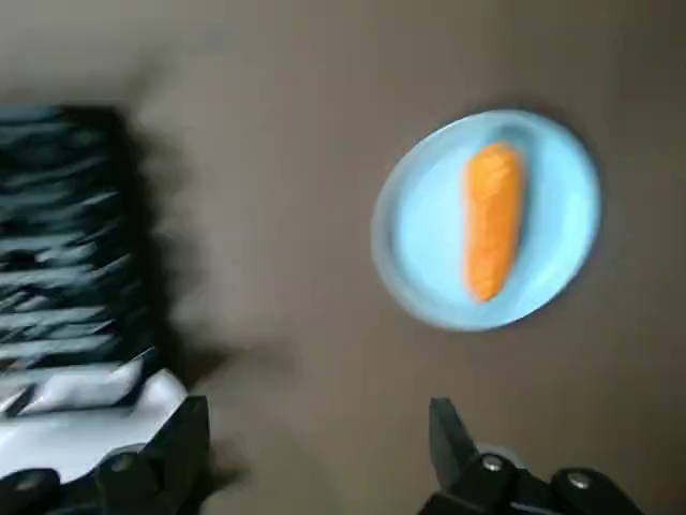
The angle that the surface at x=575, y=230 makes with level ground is 28°.
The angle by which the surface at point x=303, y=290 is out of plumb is 90°.
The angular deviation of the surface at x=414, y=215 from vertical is 89°.
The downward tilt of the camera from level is 71°.
